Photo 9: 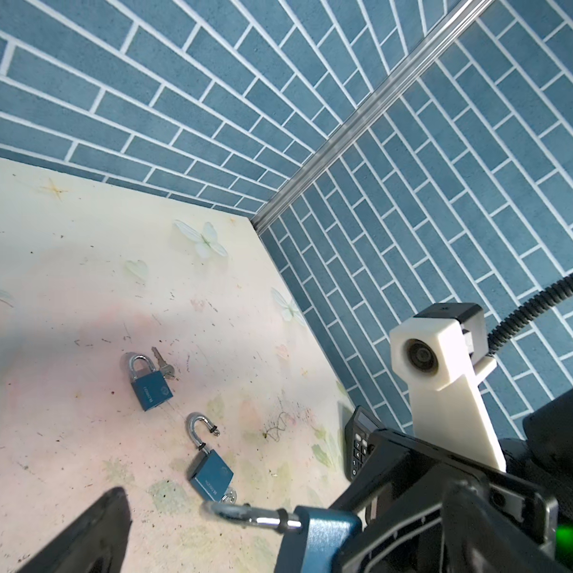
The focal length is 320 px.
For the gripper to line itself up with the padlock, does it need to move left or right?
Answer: left
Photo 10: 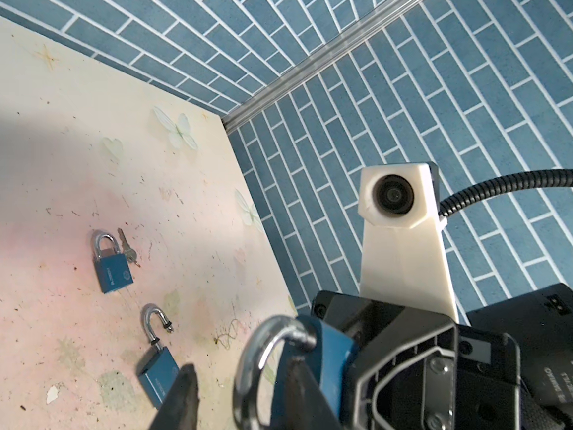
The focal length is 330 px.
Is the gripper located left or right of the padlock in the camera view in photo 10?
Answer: right
